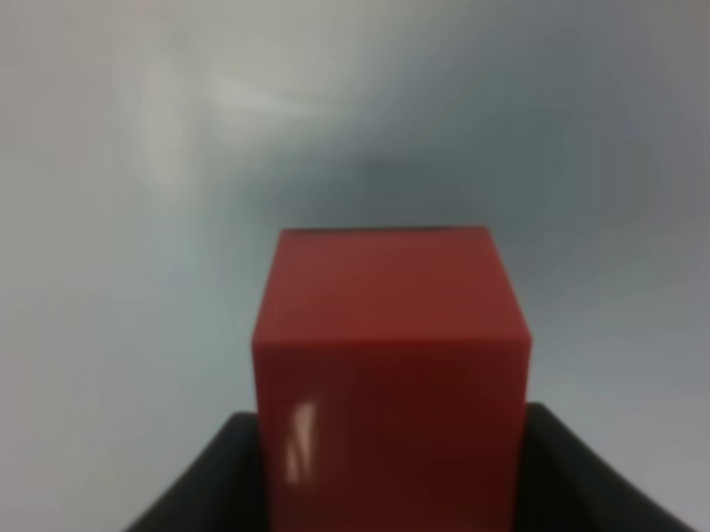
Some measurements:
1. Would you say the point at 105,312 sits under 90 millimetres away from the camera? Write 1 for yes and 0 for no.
0
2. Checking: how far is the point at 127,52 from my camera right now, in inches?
6.2 inches
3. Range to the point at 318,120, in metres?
0.159 metres
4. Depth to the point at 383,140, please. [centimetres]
15.9 centimetres
